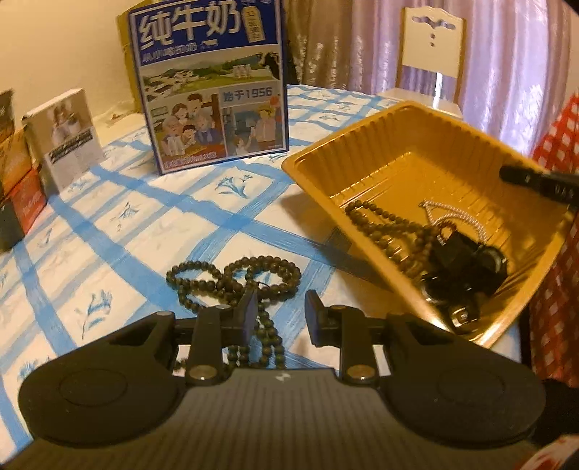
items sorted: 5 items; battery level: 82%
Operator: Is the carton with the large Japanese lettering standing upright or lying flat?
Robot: Standing upright
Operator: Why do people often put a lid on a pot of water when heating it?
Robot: A lid traps heat so the water boils faster.
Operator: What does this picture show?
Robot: A dark gripper reaches over a blue and white checked tablecloth with a dark beaded strand on it, beside a tilted yellow-orange container holding beads and black items, with a Japanese-labelled carton behind.
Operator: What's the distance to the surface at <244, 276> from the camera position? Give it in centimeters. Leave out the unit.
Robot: 24.7
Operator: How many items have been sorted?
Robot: 5 items
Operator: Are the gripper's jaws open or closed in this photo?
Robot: Open
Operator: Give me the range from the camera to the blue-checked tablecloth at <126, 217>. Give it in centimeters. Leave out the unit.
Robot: 33.0
